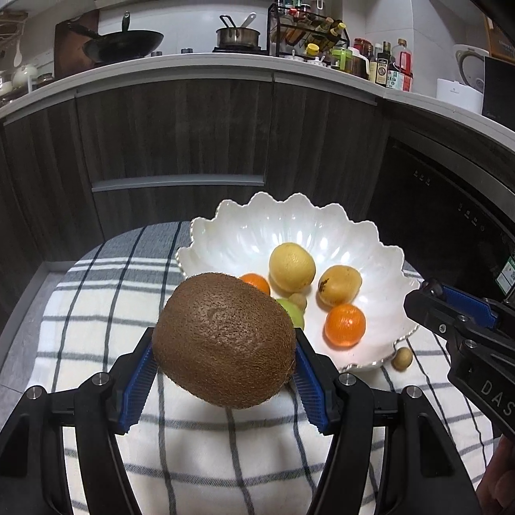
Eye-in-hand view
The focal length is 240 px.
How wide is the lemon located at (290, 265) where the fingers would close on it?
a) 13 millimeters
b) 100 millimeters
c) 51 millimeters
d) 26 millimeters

c

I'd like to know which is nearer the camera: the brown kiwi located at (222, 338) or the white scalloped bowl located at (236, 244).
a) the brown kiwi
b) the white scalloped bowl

a

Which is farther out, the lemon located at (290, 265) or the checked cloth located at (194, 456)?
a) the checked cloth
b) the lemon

b

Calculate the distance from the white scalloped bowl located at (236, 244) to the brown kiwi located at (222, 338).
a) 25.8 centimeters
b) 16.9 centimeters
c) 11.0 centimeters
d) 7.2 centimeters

a

